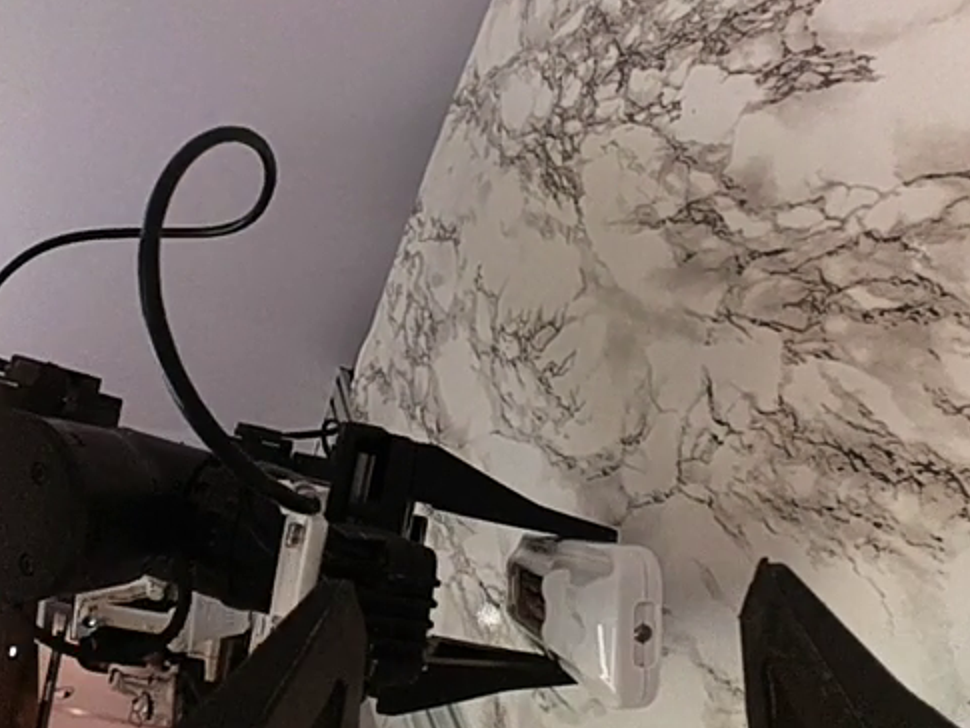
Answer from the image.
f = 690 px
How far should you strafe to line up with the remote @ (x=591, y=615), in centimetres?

right 1.3 cm

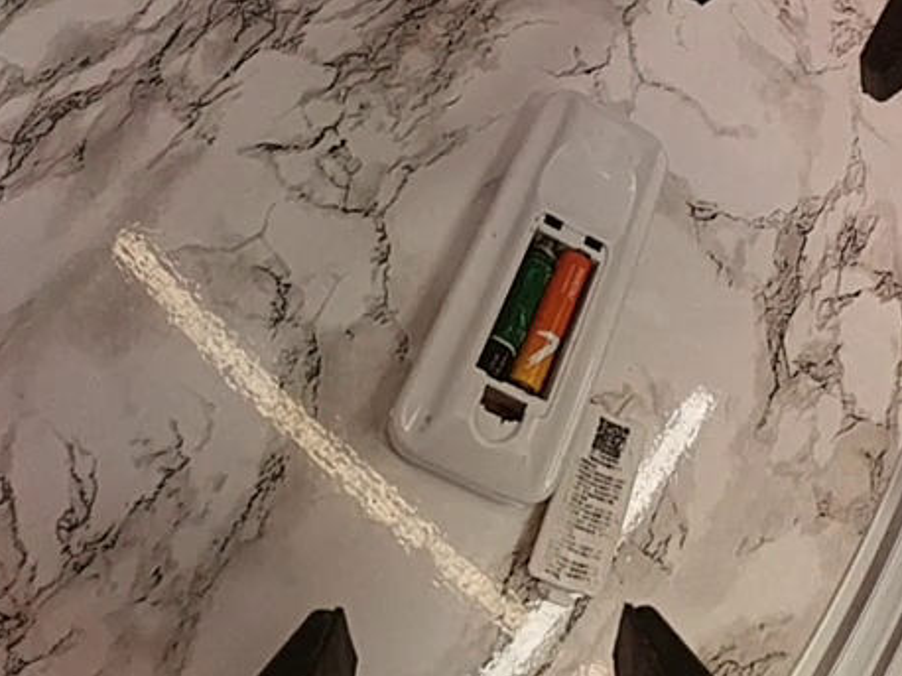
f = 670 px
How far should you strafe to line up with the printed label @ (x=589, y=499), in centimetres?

right 3.2 cm

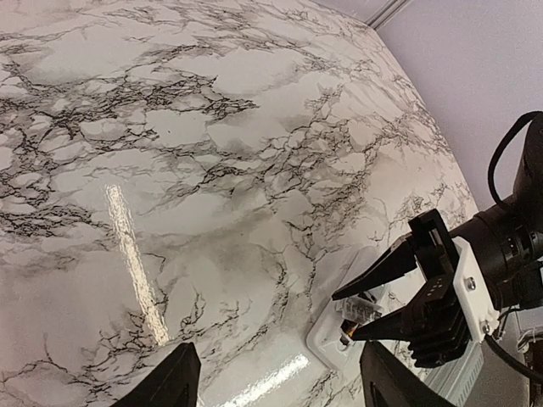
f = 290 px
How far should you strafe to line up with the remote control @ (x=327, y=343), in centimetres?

right 4.0 cm

